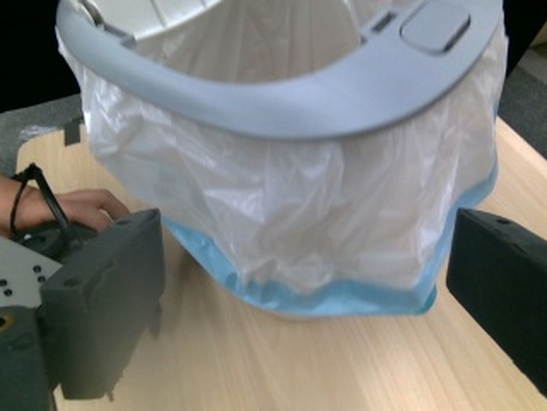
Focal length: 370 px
1. From the camera's point of view, which is nearer: point (45, 216) or point (535, 137)? Use a full sentence.
Of point (45, 216) and point (535, 137), nearest the camera position is point (45, 216).
2. From the camera's point of view, which is nearer: point (276, 26) or point (339, 170)? Use a full sentence.
Of point (276, 26) and point (339, 170), nearest the camera position is point (339, 170).
3. From the camera's point of view, which is nearer: point (238, 197) or point (243, 357)? Use a full sentence.
Of point (238, 197) and point (243, 357), nearest the camera position is point (238, 197).
4. Does the gap between the lens and point (448, 156) exceed 71 millimetres? (yes/no)
Yes.
5. Measure the straight-line distance from point (535, 137) to point (45, 216). Roughly is fine. Tell me briefly.
Point (535, 137) and point (45, 216) are 1551 millimetres apart.
6. How far is point (276, 26) located from point (238, 197)? Roughly is fine. Tell me briefly.
Point (276, 26) and point (238, 197) are 202 millimetres apart.
7. Compute the norm of the vector from point (339, 170) to point (448, 156). Roughly is fine. Tell me briefly.
From point (339, 170) to point (448, 156) it is 67 millimetres.
